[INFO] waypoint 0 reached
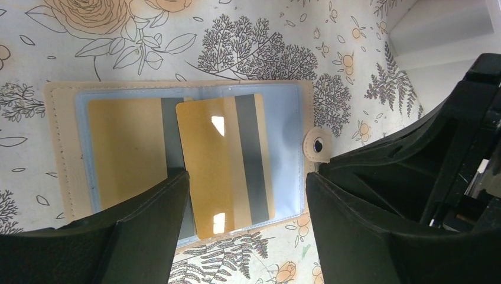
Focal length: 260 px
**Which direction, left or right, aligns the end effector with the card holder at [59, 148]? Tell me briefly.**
The answer is left.

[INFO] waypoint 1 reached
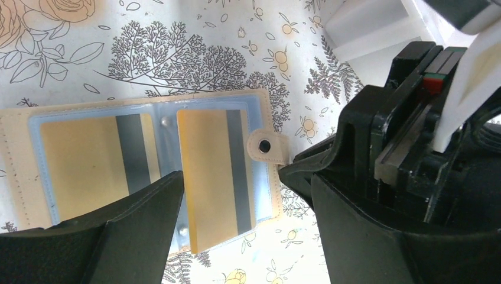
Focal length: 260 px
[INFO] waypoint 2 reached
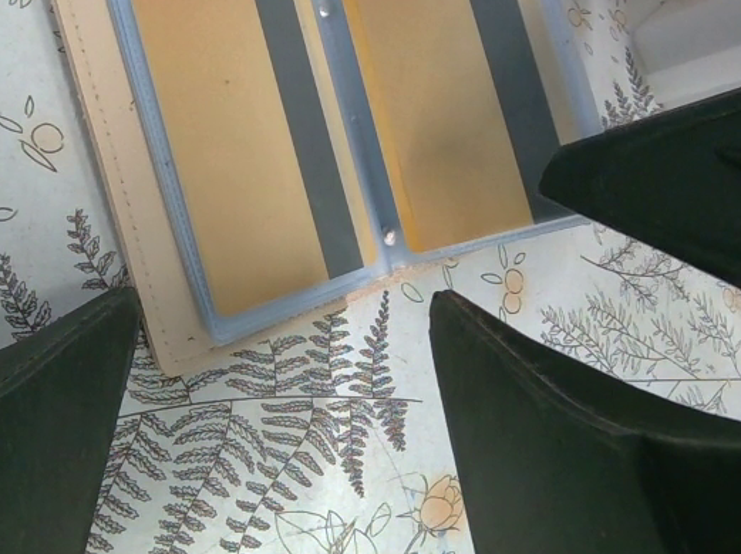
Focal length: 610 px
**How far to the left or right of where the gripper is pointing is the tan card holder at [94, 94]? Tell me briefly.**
For the tan card holder at [94, 94]: 4.6 cm left.

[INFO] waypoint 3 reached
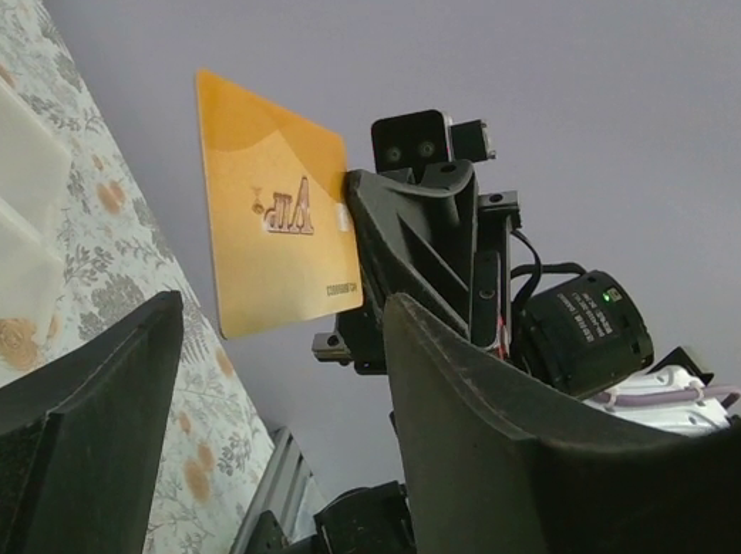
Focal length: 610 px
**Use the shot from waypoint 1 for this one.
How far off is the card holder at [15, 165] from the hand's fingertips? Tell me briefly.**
About 12.5 cm.

